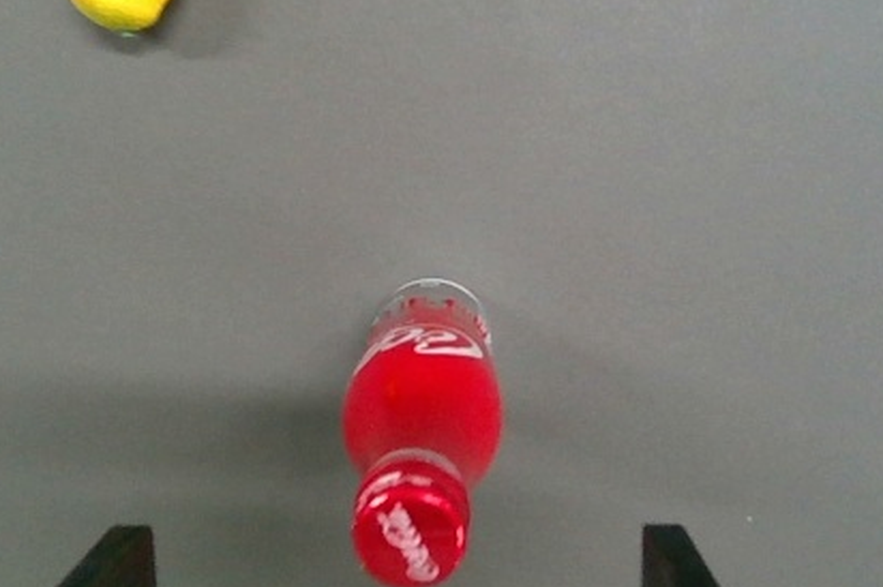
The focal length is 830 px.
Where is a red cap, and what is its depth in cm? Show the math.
Pixel: (410, 530)
Endpoints: (354, 522), (468, 522)
Apparent size = 468 − 354 = 114 px
Actual size ≈ 2.6 cm
Depth = focal length × actual size ÷ apparent size = 830 × 2.6 ÷ 114 = 18.9 cm
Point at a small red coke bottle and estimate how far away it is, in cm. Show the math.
Pixel: (423, 401)
Endpoints: (346, 433), (500, 433)
Apparent size = 500 − 346 = 154 px
Actual size ≈ 4.6 cm
Depth = focal length × actual size ÷ apparent size = 830 × 4.6 ÷ 154 = 24.8 cm
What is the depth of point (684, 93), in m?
0.35
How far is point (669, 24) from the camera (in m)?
0.35
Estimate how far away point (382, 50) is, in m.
0.35
